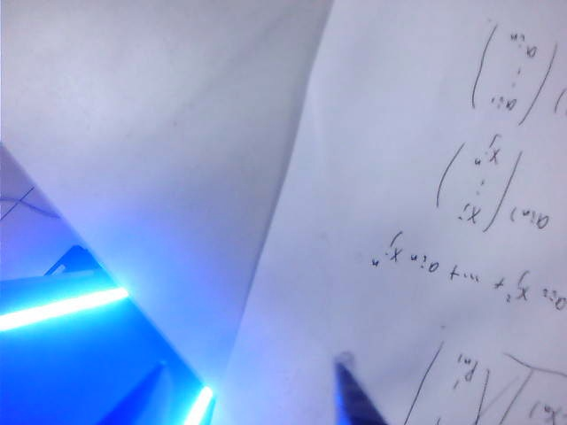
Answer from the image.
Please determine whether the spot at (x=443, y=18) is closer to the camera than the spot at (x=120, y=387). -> Yes
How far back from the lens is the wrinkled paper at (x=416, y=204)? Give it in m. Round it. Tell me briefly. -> The wrinkled paper at (x=416, y=204) sits about 0.14 m away.
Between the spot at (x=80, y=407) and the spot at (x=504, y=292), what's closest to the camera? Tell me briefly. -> The spot at (x=504, y=292) is nearer.
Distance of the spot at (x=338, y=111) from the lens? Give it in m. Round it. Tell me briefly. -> The depth is 0.15 m.
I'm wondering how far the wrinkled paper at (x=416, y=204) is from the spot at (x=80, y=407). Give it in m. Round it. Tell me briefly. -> Around 0.16 m, point to point.
